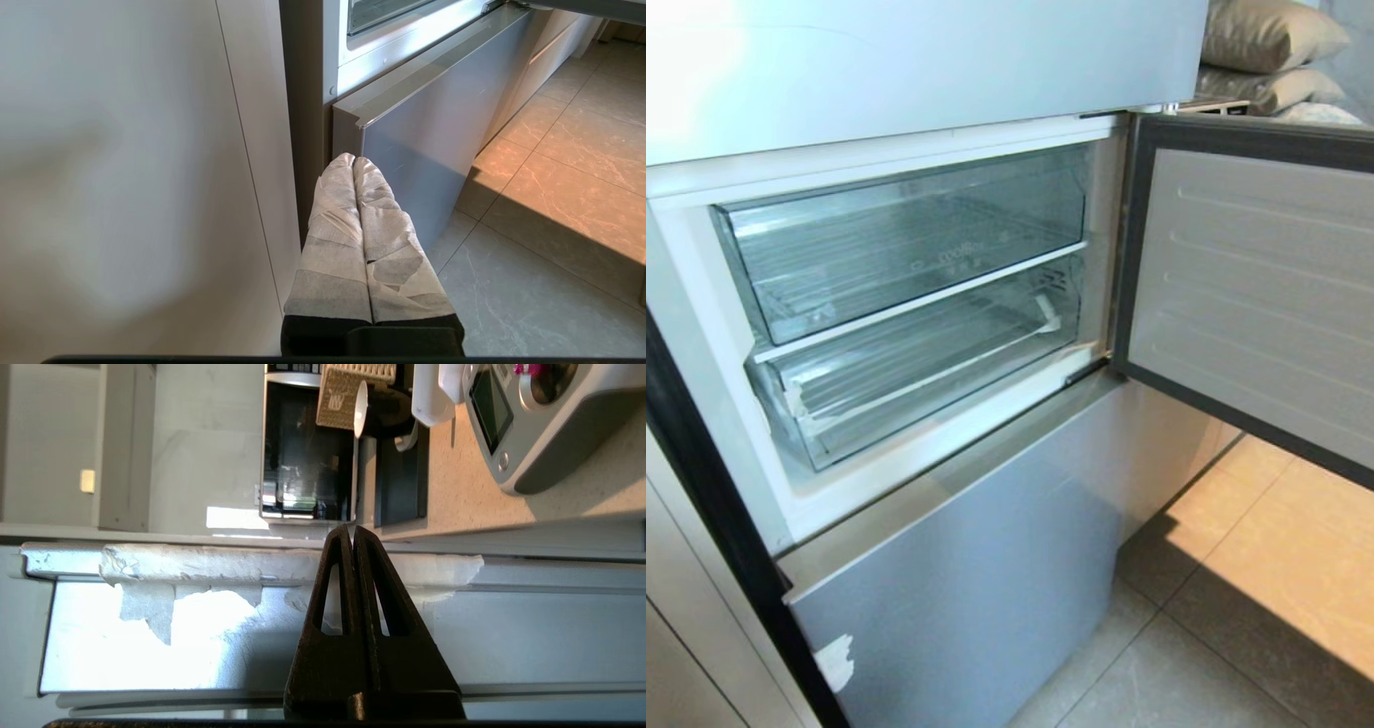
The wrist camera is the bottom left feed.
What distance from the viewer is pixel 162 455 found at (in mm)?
1347

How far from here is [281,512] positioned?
3.517 ft

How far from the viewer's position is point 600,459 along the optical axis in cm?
23.6

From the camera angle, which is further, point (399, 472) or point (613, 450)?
point (399, 472)

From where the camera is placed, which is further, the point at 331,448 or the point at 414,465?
the point at 331,448

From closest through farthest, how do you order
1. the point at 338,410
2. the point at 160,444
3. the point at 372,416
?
1. the point at 372,416
2. the point at 338,410
3. the point at 160,444

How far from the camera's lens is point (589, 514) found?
0.803ft

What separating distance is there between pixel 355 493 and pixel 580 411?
88.3 centimetres

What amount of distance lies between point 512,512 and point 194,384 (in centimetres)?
144.0

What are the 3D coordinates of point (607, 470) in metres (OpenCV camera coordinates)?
(0.206, -0.055, 0.232)

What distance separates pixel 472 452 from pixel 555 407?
0.668 feet

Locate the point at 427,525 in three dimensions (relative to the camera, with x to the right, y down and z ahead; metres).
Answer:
(0.174, -0.035, 0.543)

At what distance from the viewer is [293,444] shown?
102.0 centimetres

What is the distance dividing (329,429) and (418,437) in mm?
518

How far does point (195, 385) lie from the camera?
4.527 feet

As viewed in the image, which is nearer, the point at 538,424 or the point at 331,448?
the point at 538,424

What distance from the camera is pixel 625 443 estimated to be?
0.219 metres

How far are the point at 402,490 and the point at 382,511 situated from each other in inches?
4.98

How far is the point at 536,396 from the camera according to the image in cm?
23.1

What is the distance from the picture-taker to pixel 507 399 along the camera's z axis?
26.5 cm

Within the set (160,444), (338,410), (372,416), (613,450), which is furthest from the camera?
(160,444)

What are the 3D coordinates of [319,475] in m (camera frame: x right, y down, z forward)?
(-0.009, -0.230, 1.061)

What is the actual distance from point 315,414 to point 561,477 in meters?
0.845
